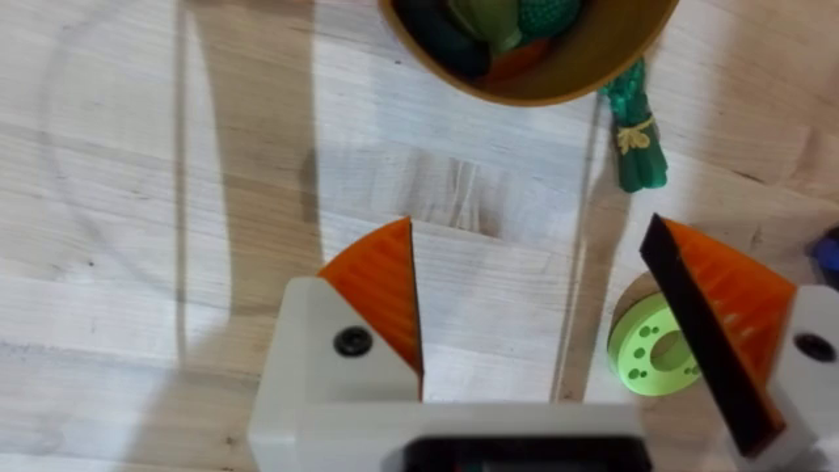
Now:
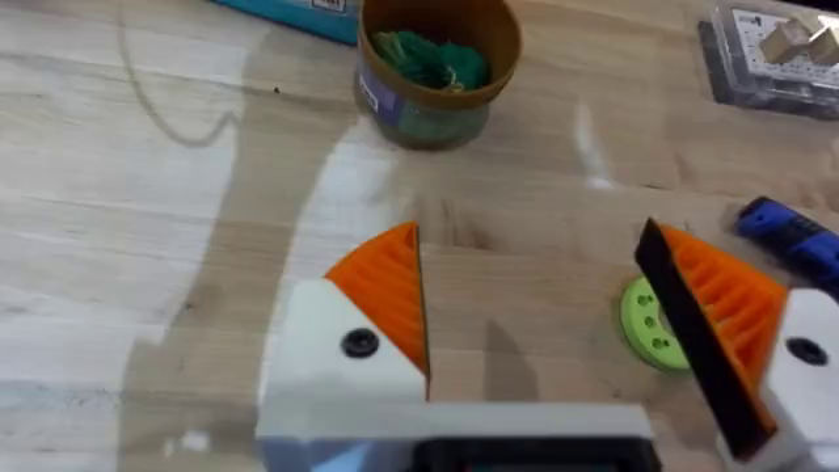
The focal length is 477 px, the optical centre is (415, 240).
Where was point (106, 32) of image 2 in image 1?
out of view
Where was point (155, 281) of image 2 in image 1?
out of view
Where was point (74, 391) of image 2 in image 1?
out of view
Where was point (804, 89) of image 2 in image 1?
out of view
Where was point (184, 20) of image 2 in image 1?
out of view
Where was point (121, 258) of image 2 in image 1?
out of view
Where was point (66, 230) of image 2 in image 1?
out of view
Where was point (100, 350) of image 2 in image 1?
out of view
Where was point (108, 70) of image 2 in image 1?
out of view
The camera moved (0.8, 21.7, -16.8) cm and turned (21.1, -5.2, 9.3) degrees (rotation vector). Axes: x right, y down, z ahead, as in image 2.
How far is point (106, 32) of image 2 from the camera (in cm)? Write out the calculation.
Match in image 1: out of view, so can't triangulate
Depth by eye ≈ 38.7 cm
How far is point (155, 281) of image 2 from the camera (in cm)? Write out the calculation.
Match in image 1: out of view, so can't triangulate
Depth by eye ≈ 34.2 cm
